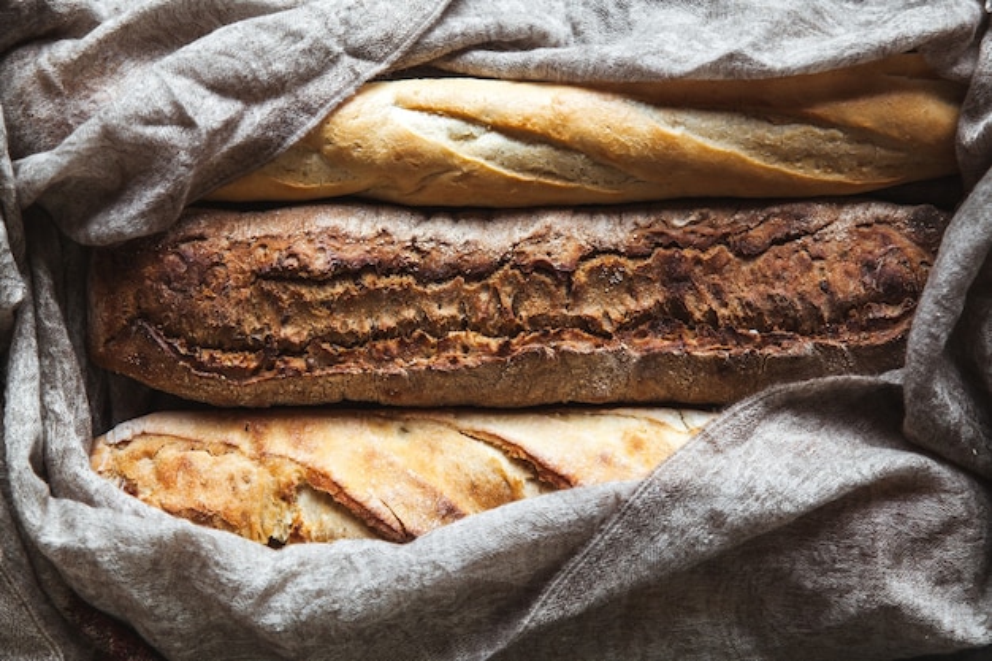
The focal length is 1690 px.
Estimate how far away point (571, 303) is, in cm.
75.4
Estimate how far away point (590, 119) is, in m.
0.741
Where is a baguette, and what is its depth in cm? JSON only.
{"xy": [514, 301], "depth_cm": 75.5}
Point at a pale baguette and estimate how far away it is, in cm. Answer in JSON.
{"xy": [623, 138], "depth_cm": 74.0}
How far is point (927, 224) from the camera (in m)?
0.748
